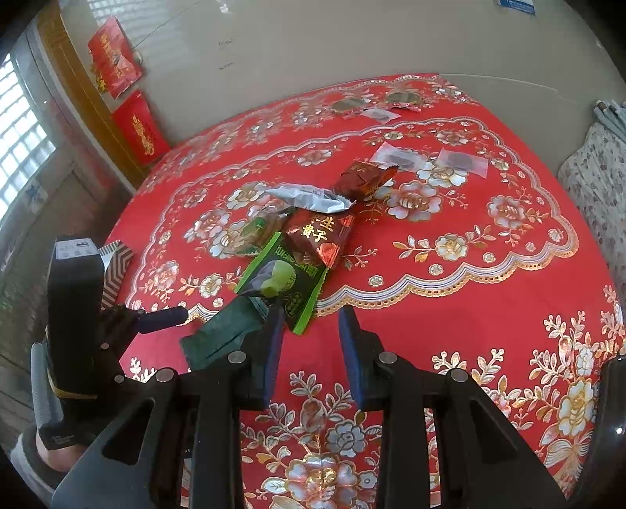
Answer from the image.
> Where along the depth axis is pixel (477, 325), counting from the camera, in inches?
5.5 inches
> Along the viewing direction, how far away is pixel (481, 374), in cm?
11.9 centimeters
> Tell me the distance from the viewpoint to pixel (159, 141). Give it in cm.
60.7 centimeters
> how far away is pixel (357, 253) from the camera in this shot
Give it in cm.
20.8 centimeters
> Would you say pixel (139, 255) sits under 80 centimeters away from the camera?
Yes
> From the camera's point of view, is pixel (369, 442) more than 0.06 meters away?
Yes
